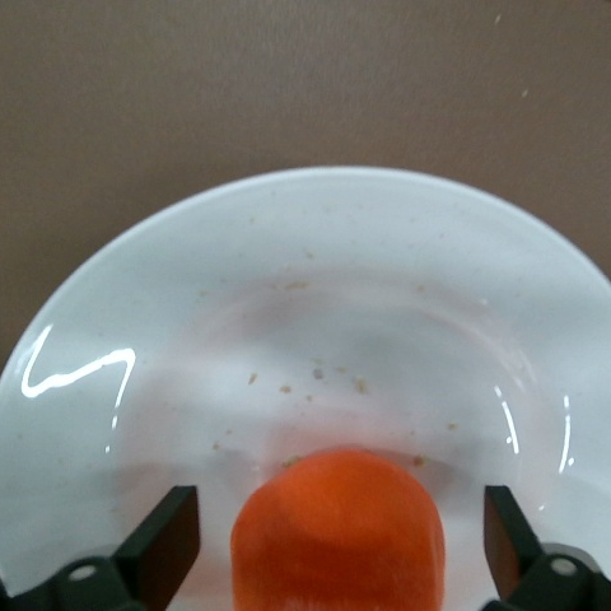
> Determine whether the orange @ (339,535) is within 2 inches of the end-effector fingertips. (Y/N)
Y.
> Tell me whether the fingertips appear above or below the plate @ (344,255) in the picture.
Below.
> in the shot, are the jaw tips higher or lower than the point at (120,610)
Higher.
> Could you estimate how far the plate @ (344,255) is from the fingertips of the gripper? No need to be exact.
8 centimeters.
